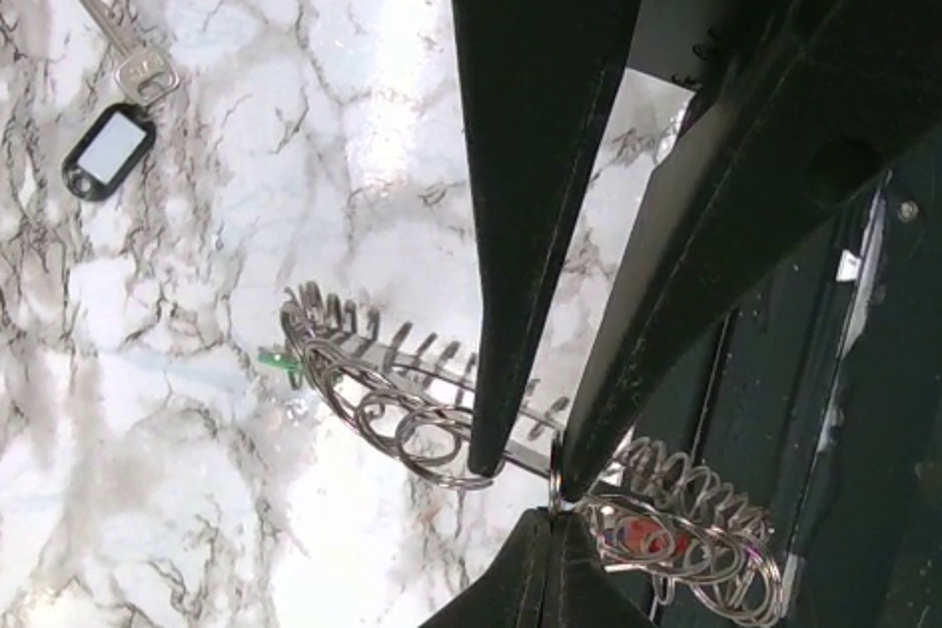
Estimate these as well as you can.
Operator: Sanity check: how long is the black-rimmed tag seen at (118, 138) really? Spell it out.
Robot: two inches
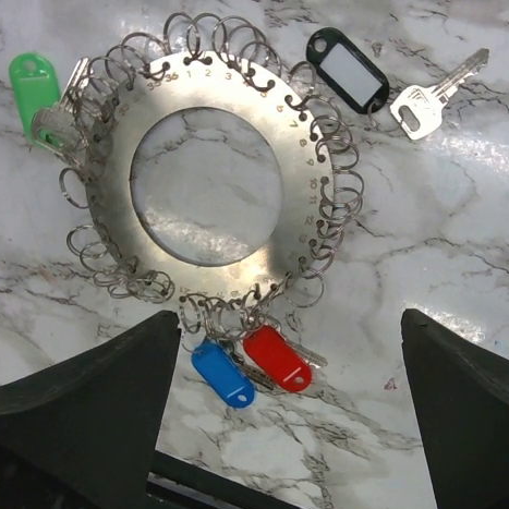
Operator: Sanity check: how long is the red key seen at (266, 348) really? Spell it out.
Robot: two inches
